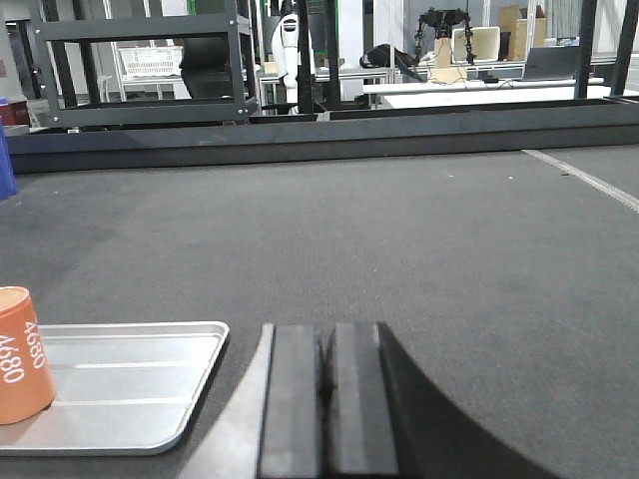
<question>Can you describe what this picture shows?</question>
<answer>A dark gripper reaches in over a dark grey tabletop with a silver tray and an orange cylindrical object on the left, and a cluttered workspace with shelves and equipment is in the background.</answer>
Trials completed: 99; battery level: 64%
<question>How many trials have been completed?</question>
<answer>99 trials have been completed.</answer>
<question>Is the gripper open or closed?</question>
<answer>The gripper looks closed, or very nearly so.</answer>
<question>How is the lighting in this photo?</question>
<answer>Bright and fairly even.</answer>
<question>Farther one, pixel [468, 364] or pixel [236, 419]?</question>
<answer>pixel [468, 364]</answer>
